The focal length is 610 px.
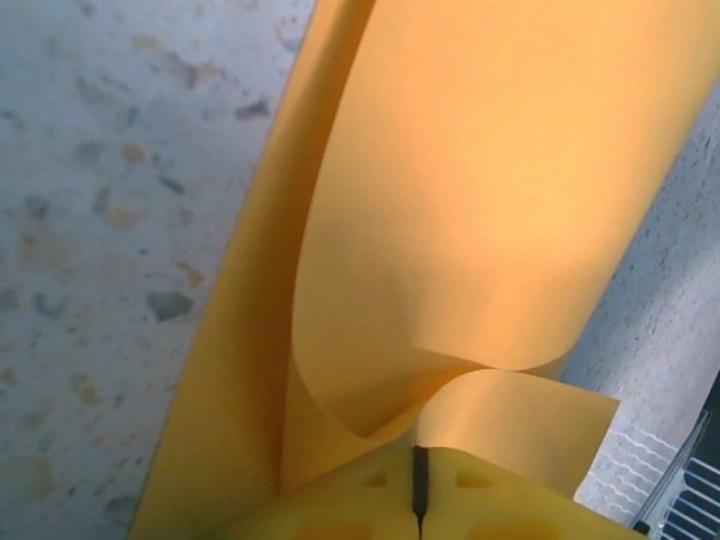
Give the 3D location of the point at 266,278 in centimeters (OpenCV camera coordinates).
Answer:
(-0.9, 0.1, 6.0)

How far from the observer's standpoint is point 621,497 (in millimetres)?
332

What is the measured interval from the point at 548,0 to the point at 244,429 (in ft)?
0.205

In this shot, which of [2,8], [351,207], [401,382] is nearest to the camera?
[2,8]

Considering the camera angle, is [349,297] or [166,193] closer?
[166,193]

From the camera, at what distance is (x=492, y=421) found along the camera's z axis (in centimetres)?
11.3

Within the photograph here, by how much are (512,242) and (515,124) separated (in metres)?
0.021

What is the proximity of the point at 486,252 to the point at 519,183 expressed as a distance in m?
0.011

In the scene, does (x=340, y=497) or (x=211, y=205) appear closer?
(x=211, y=205)

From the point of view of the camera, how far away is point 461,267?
0.086 metres

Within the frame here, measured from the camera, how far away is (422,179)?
2.78 inches

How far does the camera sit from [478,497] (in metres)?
0.073

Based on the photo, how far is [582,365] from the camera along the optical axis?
159mm

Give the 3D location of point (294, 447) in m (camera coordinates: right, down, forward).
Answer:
(-0.008, 0.021, 0.074)

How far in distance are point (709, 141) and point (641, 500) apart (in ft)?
1.114

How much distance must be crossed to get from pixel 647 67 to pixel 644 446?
28.1 cm

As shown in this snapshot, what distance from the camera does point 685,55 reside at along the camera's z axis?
11.3 centimetres

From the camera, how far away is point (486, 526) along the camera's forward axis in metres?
0.068

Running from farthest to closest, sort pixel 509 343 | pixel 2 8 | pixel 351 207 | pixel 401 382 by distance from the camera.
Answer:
1. pixel 509 343
2. pixel 401 382
3. pixel 351 207
4. pixel 2 8

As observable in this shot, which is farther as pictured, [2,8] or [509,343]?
[509,343]

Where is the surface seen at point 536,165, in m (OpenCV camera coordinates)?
(0.026, -0.016, 0.089)

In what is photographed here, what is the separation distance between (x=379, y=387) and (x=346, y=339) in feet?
0.042

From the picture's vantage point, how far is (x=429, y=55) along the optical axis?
62 millimetres
